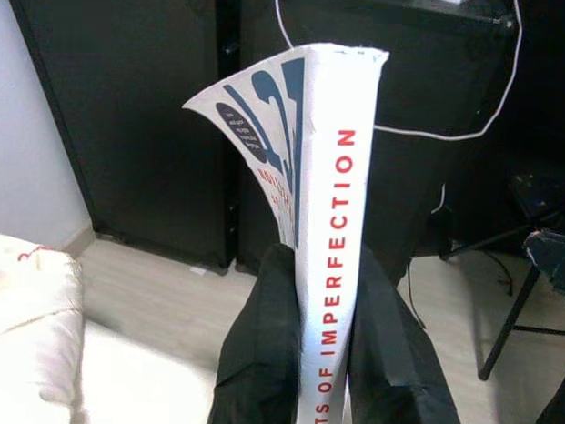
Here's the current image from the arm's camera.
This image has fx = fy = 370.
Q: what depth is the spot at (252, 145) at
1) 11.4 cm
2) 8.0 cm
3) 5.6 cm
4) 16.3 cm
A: 1)
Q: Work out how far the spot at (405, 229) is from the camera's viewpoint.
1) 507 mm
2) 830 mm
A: 2)
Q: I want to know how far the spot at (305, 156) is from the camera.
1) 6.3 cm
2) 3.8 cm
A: 1)
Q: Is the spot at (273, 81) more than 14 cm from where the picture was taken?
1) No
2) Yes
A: 1)
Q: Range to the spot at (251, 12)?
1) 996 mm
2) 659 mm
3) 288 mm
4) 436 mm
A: 2)
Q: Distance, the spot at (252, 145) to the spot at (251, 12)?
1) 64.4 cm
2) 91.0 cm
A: 1)
